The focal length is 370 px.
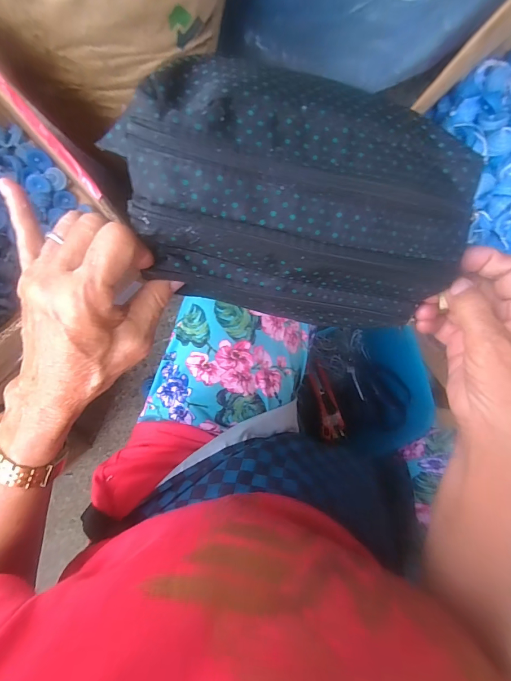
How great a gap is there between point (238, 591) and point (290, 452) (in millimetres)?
162

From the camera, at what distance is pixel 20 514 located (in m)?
0.24

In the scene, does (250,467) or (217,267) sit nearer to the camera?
(217,267)

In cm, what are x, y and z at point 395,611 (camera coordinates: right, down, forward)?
(7.5, 14.6, 19.7)

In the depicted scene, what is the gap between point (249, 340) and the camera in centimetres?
34.3

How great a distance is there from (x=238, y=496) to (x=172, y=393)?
0.16m

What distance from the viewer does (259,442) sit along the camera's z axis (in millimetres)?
331

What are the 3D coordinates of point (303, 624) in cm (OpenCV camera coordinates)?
(2.2, 13.0, 16.7)

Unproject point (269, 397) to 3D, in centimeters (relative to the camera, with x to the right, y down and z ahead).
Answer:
(1.4, 5.7, 36.7)

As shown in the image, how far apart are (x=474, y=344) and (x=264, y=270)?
13.9cm

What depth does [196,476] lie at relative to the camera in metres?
0.31

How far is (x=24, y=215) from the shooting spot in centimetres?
23.0

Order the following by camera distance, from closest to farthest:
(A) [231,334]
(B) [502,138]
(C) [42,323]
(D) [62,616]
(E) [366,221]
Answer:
(D) [62,616] < (C) [42,323] < (E) [366,221] < (A) [231,334] < (B) [502,138]

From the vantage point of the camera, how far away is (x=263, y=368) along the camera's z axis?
0.36 m

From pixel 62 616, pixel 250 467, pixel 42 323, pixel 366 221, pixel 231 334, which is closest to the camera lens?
pixel 62 616

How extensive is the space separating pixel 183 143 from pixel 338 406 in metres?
0.46

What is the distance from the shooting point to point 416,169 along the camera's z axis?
0.23 m

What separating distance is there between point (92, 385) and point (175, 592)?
0.392 feet

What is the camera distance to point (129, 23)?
406 millimetres

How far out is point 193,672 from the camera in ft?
0.47

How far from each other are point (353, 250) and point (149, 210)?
12.1cm

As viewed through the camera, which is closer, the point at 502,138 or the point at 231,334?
the point at 231,334
